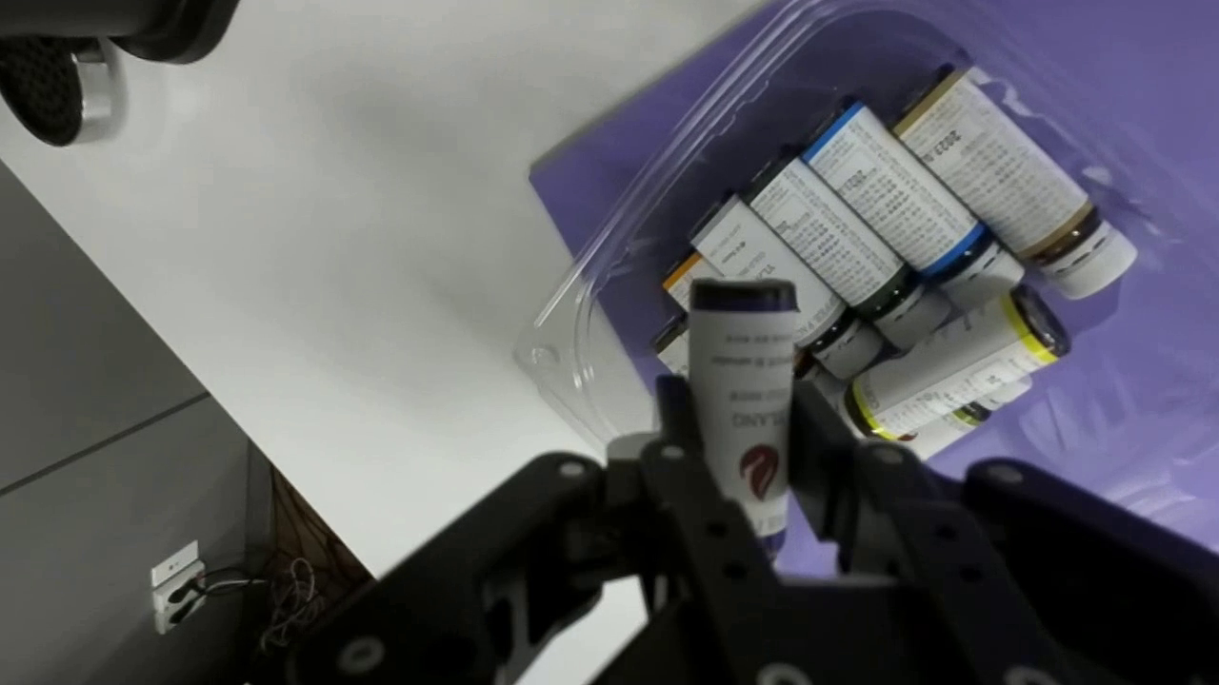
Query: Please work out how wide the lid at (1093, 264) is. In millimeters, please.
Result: ~15 millimeters.
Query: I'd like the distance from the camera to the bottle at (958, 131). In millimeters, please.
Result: ~202 millimeters.
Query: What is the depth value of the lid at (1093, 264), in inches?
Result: ~8 inches.
